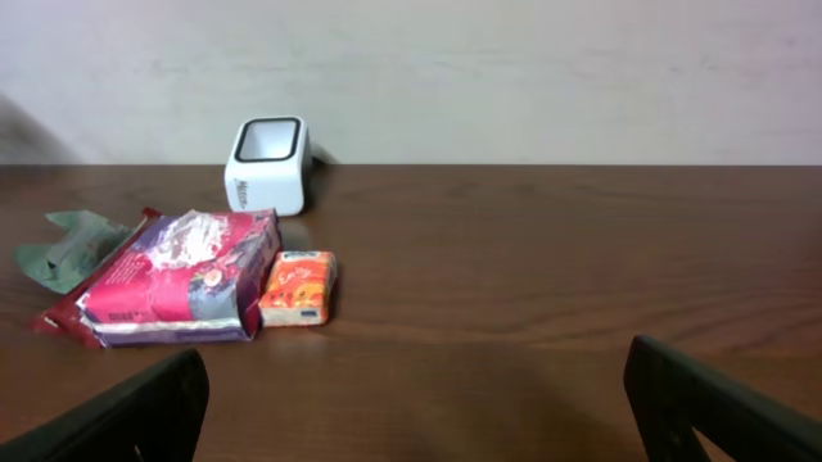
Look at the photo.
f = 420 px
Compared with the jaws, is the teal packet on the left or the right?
left

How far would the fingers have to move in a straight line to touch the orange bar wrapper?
0.262 m

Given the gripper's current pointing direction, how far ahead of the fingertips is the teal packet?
0.240 m

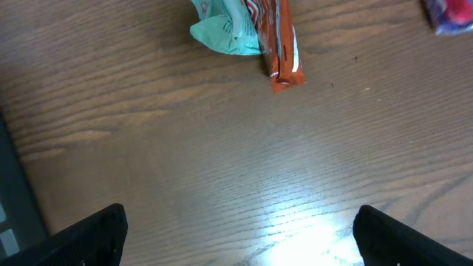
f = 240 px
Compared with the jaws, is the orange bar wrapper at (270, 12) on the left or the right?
right

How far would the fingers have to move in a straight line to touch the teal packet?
0.183 m

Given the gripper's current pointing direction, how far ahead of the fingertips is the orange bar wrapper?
0.193 m

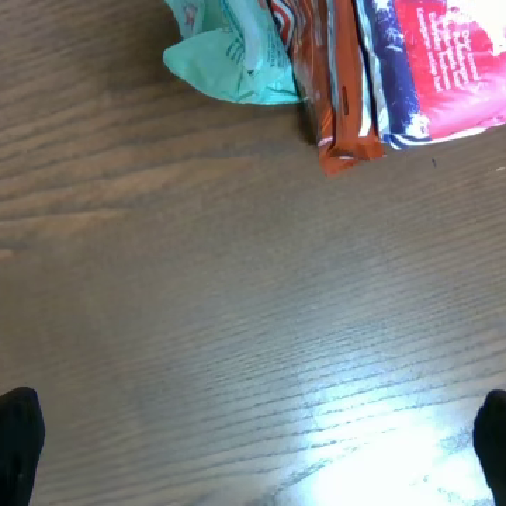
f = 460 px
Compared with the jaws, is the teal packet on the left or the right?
left

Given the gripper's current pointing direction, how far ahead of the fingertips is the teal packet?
0.173 m

